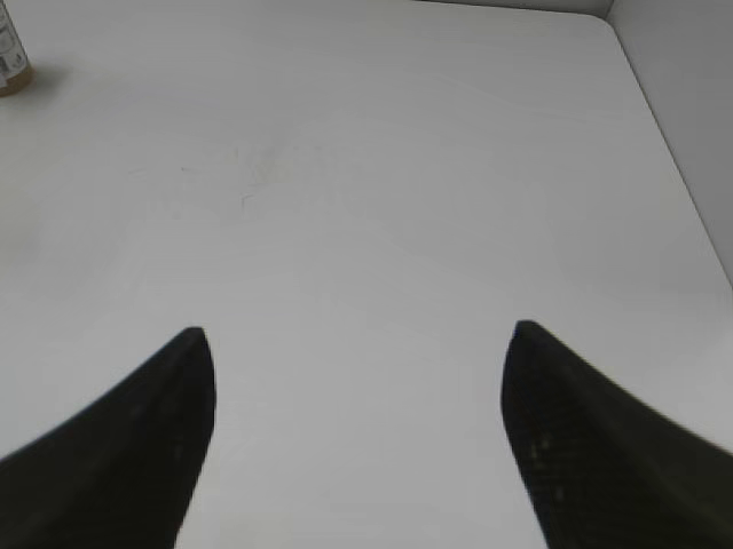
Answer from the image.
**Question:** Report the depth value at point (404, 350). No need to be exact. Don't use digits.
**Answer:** thirty-five centimetres

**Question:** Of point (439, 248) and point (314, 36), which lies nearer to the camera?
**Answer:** point (439, 248)

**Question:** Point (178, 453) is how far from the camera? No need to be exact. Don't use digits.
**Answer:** ten centimetres

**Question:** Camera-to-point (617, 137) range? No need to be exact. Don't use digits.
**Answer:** forty-nine centimetres

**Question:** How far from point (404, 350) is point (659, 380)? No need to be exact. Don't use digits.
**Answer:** sixteen centimetres

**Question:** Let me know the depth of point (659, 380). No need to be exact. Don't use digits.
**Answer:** thirty-five centimetres

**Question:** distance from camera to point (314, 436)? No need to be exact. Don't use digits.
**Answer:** thirty-two centimetres

